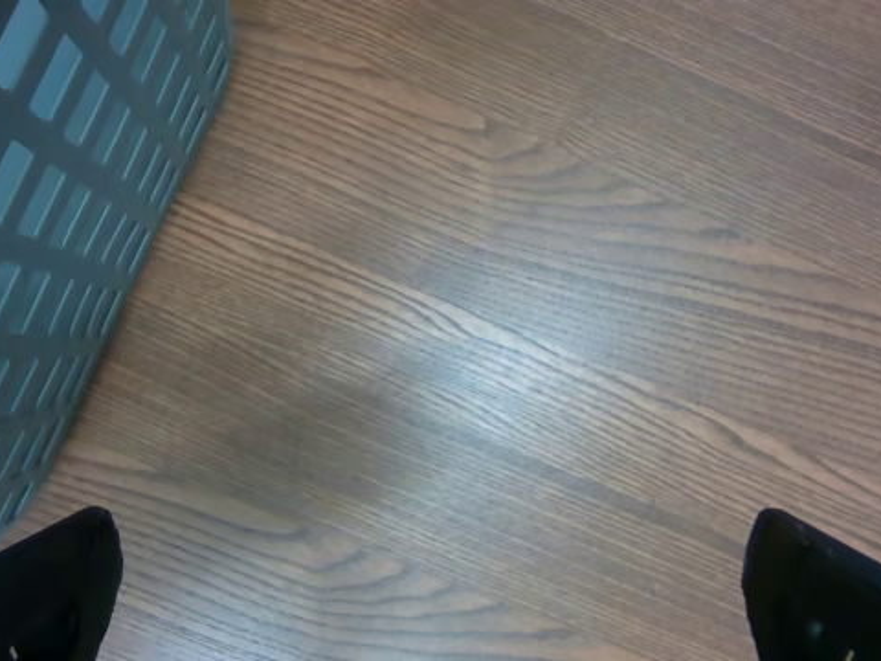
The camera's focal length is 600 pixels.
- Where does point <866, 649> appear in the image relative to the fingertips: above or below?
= Below.
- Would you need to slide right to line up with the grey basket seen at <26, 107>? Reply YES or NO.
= NO.
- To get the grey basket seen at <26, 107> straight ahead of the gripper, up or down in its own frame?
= up
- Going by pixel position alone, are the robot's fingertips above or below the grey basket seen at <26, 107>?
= Below.
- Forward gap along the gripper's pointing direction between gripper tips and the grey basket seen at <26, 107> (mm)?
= 118
